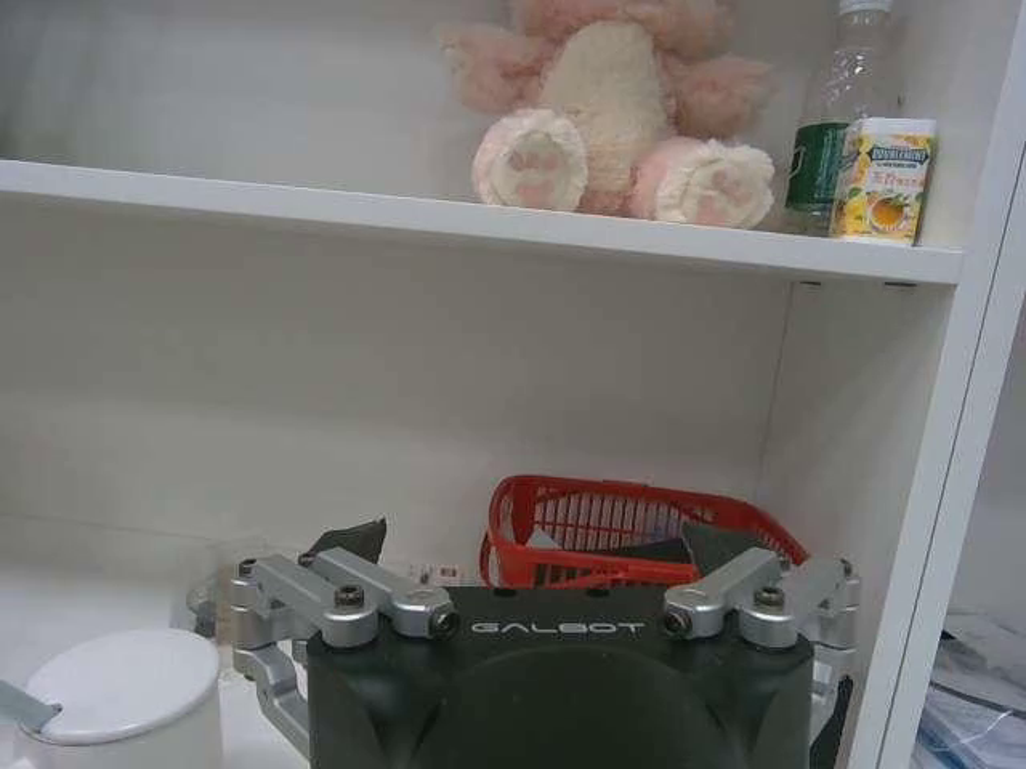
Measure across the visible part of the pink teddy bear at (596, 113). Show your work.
Actual size ≈ 20.1 cm
Opposite edges: (488, 113), (755, 113)
Apparent size = 755 − 488 = 267 px
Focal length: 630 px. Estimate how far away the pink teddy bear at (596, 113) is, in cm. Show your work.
Distance from the camera = focal length × actual size ÷ apparent size = 630 × 20.1 ÷ 267 = 47.4 cm
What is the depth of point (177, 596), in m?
0.538
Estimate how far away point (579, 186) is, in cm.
38.8
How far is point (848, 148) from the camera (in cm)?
40.2
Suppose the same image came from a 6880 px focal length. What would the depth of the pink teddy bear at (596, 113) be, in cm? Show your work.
Distance from the camera = focal length × actual size ÷ apparent size = 6880 × 20.1 ÷ 267 = 517.9 cm
